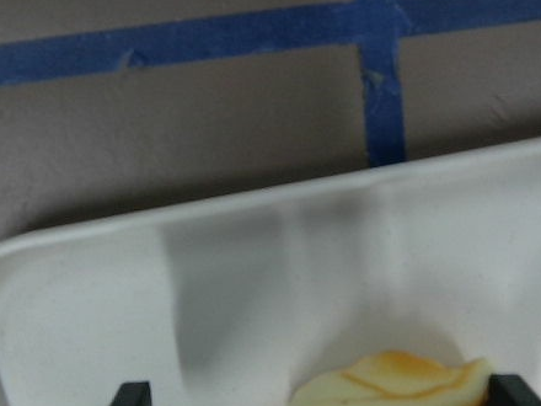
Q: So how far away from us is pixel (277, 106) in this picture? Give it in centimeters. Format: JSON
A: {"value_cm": 14.4}
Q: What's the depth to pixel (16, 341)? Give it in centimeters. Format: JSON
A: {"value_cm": 15.8}
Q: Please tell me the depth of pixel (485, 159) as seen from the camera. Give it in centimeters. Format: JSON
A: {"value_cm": 14.4}
